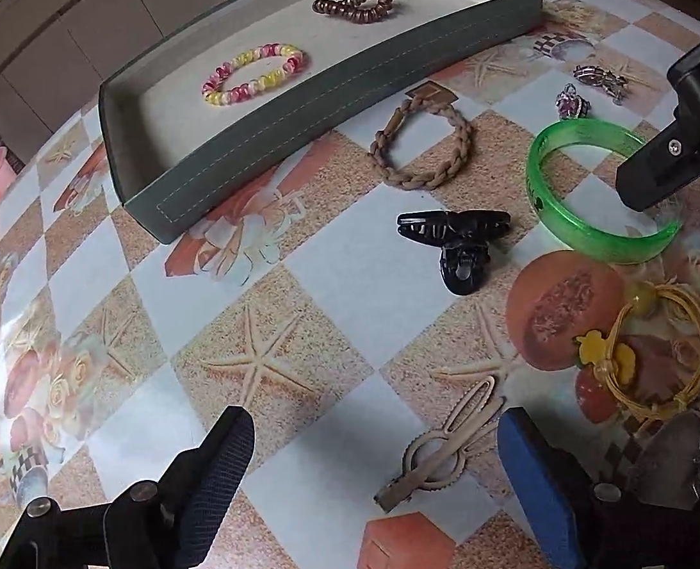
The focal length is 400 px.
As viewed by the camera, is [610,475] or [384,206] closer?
[610,475]

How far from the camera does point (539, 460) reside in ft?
0.257

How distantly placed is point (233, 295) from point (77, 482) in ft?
0.413

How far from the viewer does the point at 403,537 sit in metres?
0.107

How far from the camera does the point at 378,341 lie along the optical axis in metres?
0.141

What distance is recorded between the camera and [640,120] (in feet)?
0.528

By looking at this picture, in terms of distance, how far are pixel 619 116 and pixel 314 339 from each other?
0.643 ft

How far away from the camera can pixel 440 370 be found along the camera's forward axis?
13.0 centimetres

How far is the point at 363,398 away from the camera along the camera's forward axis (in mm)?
132

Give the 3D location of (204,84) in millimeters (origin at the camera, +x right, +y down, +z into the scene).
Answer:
(-103, -141, 240)

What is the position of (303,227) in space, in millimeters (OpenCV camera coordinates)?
(-20, -25, 173)

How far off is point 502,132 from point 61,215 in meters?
0.308

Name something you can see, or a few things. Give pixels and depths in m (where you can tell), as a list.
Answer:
- pink-and-yellow bead bracelet (255, 74)
- tan rabbit-shaped hair clip (444, 449): 0.117 m
- yellow hair tie (652, 356)
- brown coil hair tie (354, 5)
- braided brown bracelet (424, 148)
- grey tray (319, 106): 0.184 m

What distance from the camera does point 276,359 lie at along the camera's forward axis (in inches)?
5.77

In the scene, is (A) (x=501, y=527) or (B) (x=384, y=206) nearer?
(A) (x=501, y=527)

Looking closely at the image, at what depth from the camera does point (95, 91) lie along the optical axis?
3.899ft

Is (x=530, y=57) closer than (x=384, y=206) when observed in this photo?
No

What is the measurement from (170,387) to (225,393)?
0.029 m
